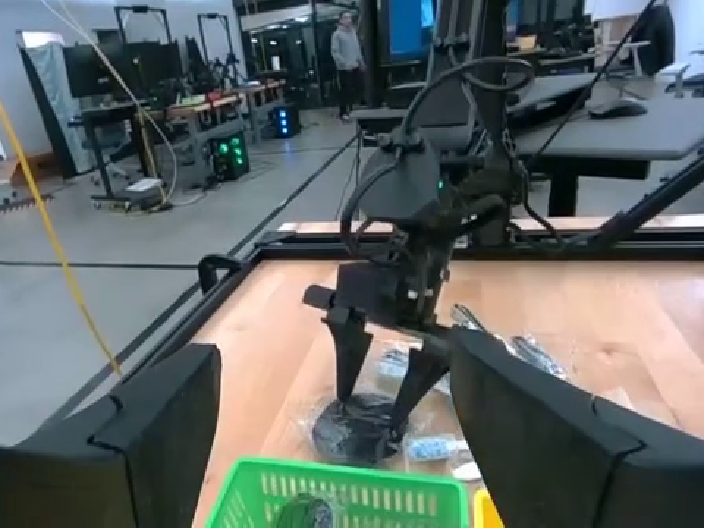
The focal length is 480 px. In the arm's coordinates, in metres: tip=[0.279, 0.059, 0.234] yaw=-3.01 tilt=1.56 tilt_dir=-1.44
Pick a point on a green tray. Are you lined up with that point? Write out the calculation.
Green tray: pixel (405, 499)
Where the gripper would land if it went straight down: below the picture
Gap right in the picture: about 0.037 m
Gap up in the picture: about 0.134 m
Picture right, in the arm's axes = (cos(yaw), sin(yaw)) = (cos(-3.01), sin(-3.01)) = (-0.991, -0.131)
Picture up, in the arm's axes = (-sin(yaw), cos(yaw)) = (0.131, -0.991)
Move = gap right * picture right + gap up * picture up = 0.037 * (-0.991, -0.131) + 0.134 * (0.131, -0.991) = (-0.019, -0.138) m
Goal = tip + move = (0.279, 0.059) + (-0.019, -0.138) = (0.260, -0.079) m
Distance to move = sqrt((-0.019)^2 + (-0.138)^2) = 0.139 m
Lined up (within 0.02 m)? 0.139 >= 0.02, so no
